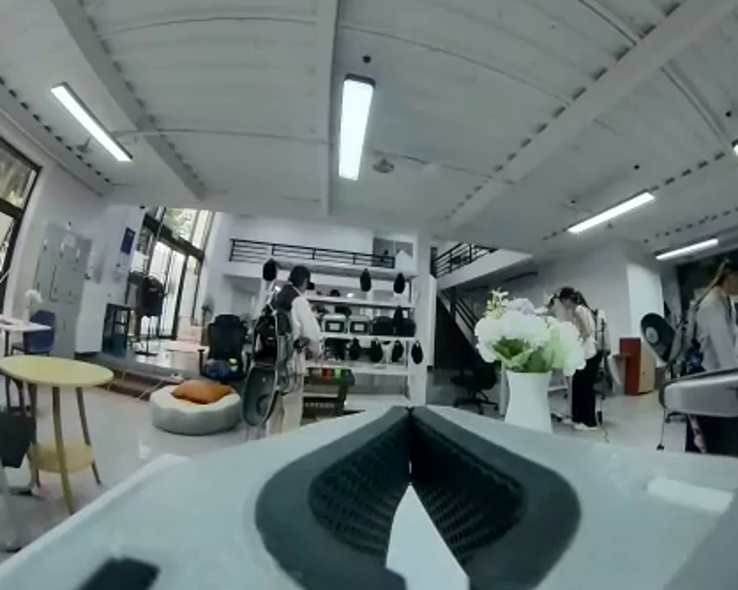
How far does the camera sit from the spot at 572,151?
=> It's about 6.4 ft away.
At which pixel can you see a vase, and how far away, in feet? If something is missing from the image, reply 'not visible'.
=> 527,398, 1.2 ft
